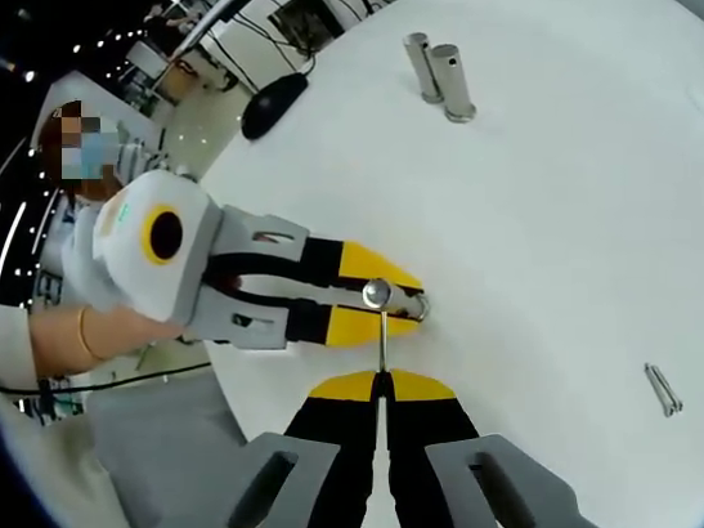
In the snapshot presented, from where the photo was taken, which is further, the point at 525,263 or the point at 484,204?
the point at 484,204

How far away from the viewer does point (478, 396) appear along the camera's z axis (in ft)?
0.447

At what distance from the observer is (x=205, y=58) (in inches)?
85.40

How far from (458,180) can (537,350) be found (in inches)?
4.92

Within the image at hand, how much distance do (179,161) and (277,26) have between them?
1.975m

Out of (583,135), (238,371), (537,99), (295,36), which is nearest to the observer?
(583,135)

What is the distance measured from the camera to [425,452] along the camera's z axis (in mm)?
53

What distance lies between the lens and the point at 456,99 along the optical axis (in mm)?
165

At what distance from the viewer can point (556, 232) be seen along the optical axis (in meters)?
0.134

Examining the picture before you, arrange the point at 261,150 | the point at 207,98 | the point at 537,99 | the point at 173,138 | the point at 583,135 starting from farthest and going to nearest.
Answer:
the point at 173,138 → the point at 207,98 → the point at 261,150 → the point at 537,99 → the point at 583,135

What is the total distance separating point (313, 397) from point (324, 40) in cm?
250.6

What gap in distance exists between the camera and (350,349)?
0.184m

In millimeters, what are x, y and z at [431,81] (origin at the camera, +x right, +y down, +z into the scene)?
(64, -151, 182)

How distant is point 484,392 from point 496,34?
34.3 cm

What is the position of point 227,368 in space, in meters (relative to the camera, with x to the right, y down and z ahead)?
(-0.127, 0.106, 0.240)

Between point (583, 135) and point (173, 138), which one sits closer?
point (583, 135)

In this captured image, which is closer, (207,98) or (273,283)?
(273,283)

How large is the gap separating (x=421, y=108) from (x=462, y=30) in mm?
148

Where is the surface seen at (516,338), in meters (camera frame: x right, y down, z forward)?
(0.095, 0.045, 0.134)

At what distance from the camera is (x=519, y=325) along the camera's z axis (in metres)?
0.135

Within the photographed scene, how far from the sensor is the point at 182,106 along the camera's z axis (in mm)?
3453

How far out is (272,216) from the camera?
15.8cm

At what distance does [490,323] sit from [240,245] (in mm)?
155
